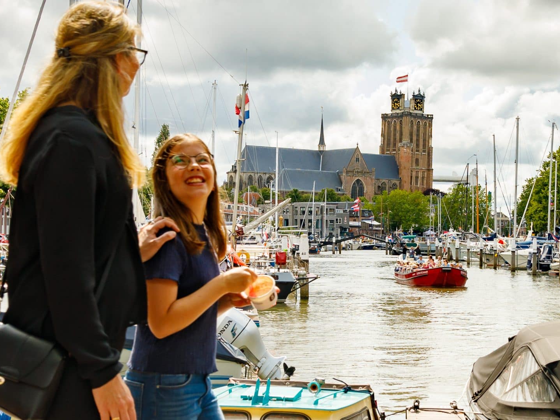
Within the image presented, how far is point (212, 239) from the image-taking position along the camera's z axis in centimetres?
286

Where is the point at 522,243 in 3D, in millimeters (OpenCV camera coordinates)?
(20828, 2854, 63298)

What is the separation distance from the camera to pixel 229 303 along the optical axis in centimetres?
283

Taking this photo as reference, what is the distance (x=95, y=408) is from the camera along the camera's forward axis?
1989 millimetres

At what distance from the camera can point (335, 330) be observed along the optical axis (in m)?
21.9

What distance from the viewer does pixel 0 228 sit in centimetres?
5937

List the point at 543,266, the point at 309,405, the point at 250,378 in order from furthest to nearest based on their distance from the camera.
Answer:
the point at 543,266 → the point at 250,378 → the point at 309,405

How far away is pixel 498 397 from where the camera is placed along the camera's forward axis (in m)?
7.29

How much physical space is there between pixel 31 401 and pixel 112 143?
28.1 inches

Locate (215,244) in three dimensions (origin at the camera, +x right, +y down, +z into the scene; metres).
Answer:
(-0.25, 0.13, 2.87)

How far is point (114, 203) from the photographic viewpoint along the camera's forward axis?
2.05 metres

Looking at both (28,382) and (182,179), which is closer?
(28,382)

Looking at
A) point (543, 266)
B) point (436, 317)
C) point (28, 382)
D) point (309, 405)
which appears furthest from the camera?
point (543, 266)

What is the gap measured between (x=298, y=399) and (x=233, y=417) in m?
0.61

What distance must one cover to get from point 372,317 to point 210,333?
23550mm

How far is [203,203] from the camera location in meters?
2.84

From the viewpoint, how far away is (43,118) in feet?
6.77

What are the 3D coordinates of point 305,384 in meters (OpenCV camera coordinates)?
(0.25, 1.70, 7.27)

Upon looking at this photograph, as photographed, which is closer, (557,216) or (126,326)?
(126,326)

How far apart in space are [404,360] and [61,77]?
15416 mm

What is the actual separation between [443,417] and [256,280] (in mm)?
6719

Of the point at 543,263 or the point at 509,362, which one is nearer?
the point at 509,362

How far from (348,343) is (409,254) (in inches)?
1244
